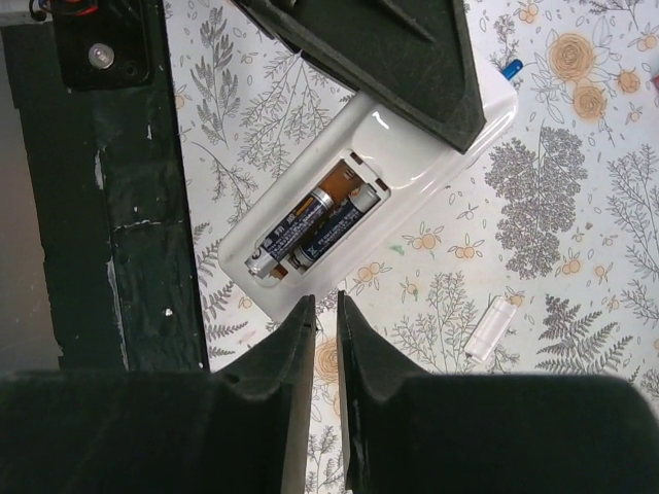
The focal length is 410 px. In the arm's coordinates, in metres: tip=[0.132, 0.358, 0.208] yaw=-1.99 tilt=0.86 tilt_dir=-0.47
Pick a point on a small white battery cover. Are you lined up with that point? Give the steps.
Small white battery cover: at (497, 318)
Going straight down, the gripper lands at: (324, 295)
Error right in the image ≈ 0.158 m
Error up in the image ≈ -0.042 m
Image right, in the arm's axes = (cos(yaw), sin(yaw)) = (cos(-1.99), sin(-1.99)) = (-0.407, -0.913)
Image up, in the arm's axes = (-sin(yaw), cos(yaw)) = (0.913, -0.407)
Move = error right × image right + error up × image up = 0.158 × (-0.407, -0.913) + (-0.042) × (0.913, -0.407) = (-0.103, -0.127) m
Target = tip + move = (0.132, 0.358) + (-0.103, -0.127) = (0.029, 0.231) m
Length of the move = √((-0.103)² + (-0.127)²) = 0.164 m
Lined up (within 0.02 m)? 0.164 ≥ 0.02, so no
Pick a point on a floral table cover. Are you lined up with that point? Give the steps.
Floral table cover: at (548, 225)
Going straight down, the gripper lands at: (324, 295)
Error right in the image ≈ 0.201 m
Error up in the image ≈ 0.038 m
Image right, in the arm's axes = (cos(yaw), sin(yaw)) = (cos(-1.99), sin(-1.99)) = (-0.407, -0.913)
Image up, in the arm's axes = (-sin(yaw), cos(yaw)) = (0.913, -0.407)
Move = error right × image right + error up × image up = 0.201 × (-0.407, -0.913) + 0.038 × (0.913, -0.407) = (-0.047, -0.199) m
Target = tip + move = (0.132, 0.358) + (-0.047, -0.199) = (0.085, 0.159) m
Length of the move = √((-0.047)² + (-0.199)²) = 0.204 m
Lined up (within 0.02 m)? 0.204 ≥ 0.02, so no
